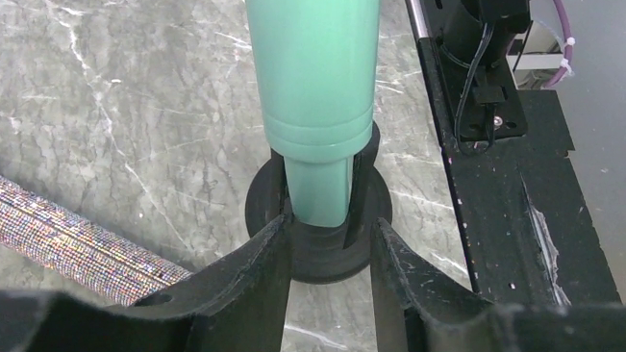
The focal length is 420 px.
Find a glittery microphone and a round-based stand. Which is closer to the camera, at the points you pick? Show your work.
Glittery microphone: pixel (95, 258), depth ≈ 26.6 cm
Round-based stand: pixel (327, 263), depth ≈ 30.6 cm
Comparison: 26.6 < 30.6
Answer: glittery microphone
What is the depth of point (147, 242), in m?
0.312
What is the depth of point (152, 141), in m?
0.344
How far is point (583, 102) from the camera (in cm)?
40.4
